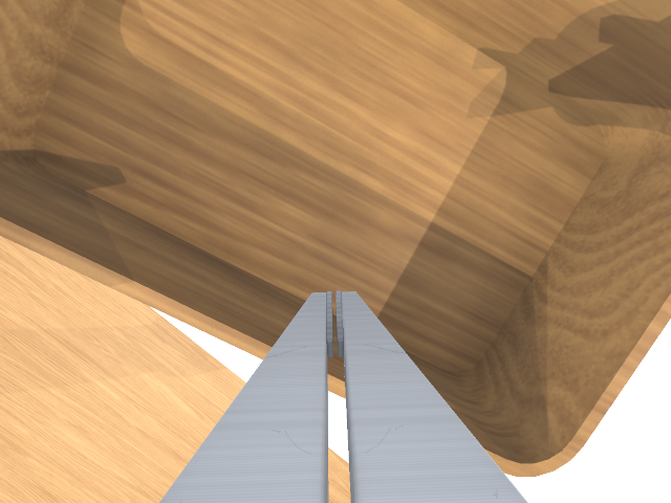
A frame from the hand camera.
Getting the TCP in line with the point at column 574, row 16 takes 4 in to the right and 3 in up.
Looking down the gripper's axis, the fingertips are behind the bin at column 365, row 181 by 4 in.
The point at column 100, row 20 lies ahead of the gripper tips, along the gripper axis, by 6 in.
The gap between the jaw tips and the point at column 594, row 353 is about 5 in.
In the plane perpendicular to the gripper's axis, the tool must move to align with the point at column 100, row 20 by 5 in to the left and 3 in up.
